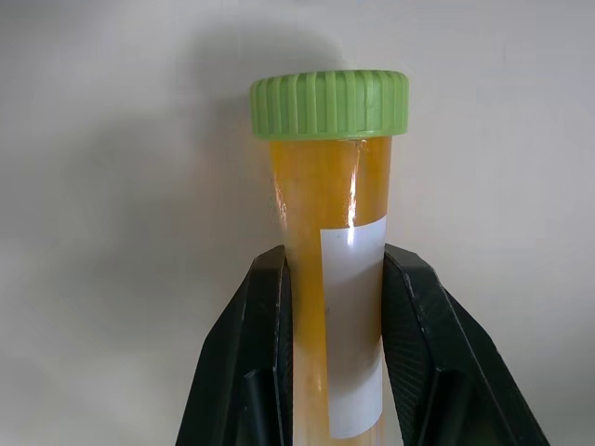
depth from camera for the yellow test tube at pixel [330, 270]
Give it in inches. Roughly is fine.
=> roughly 3 in
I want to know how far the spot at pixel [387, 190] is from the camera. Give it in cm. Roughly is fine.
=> roughly 8 cm
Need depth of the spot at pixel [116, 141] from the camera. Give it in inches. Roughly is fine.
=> roughly 4 in
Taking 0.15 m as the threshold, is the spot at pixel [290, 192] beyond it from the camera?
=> no
